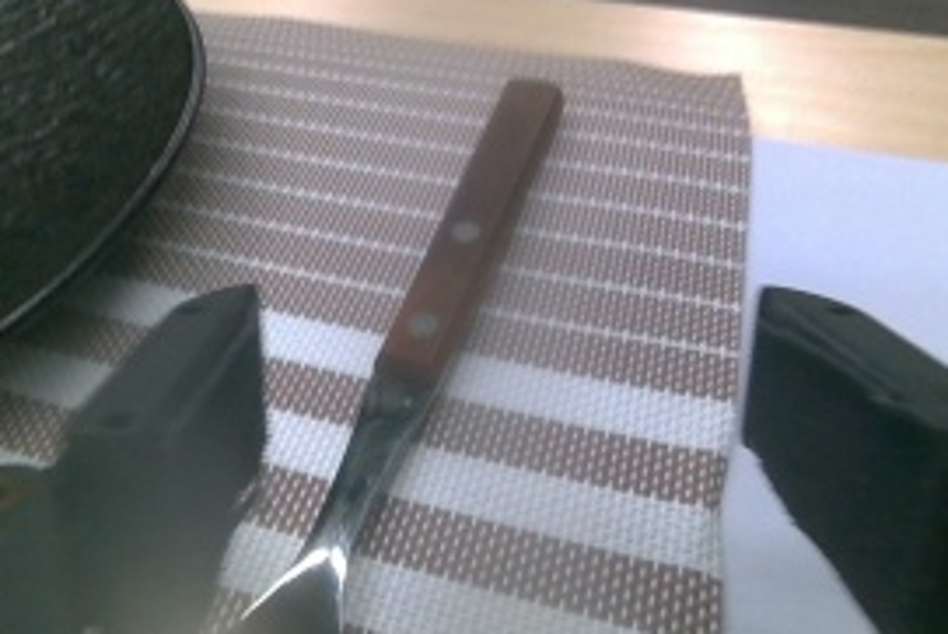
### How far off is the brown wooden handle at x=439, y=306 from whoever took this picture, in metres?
It's roughly 0.152 metres from the lens.

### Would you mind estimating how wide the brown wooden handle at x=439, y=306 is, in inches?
Around 0.5 inches across.

